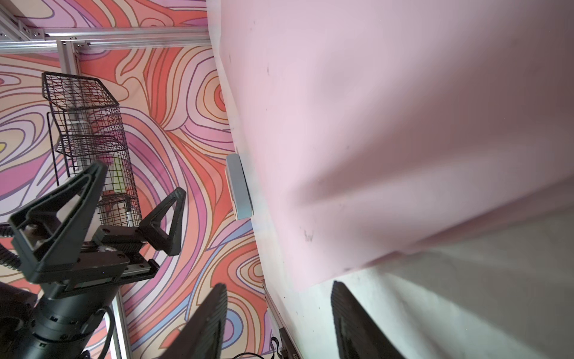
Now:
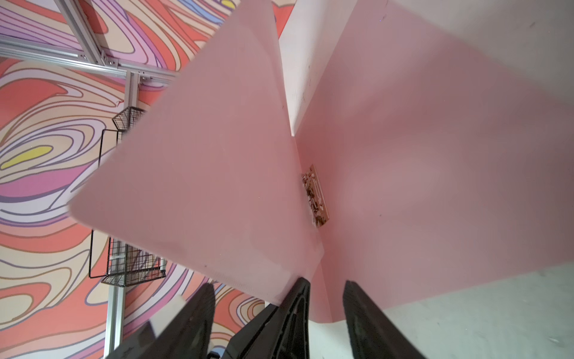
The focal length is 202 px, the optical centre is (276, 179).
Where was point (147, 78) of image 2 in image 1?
[83, 44]
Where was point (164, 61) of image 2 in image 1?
[95, 19]
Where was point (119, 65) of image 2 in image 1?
[47, 36]
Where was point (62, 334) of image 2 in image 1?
hidden
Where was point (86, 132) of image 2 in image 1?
[35, 120]
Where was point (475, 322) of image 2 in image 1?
[429, 231]
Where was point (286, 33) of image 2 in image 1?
out of view
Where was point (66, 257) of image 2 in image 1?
hidden
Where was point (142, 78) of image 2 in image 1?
[77, 46]
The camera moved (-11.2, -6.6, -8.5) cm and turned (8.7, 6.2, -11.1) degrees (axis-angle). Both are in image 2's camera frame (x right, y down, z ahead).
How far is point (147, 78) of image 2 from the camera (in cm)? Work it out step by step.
In image 1: (83, 44)
Lens distortion: small, but non-square pixels can throw off triangulation
Depth ~ 63.0 cm
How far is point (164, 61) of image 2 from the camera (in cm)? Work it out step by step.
In image 1: (95, 19)
Lens distortion: small, but non-square pixels can throw off triangulation
Depth ~ 61.7 cm
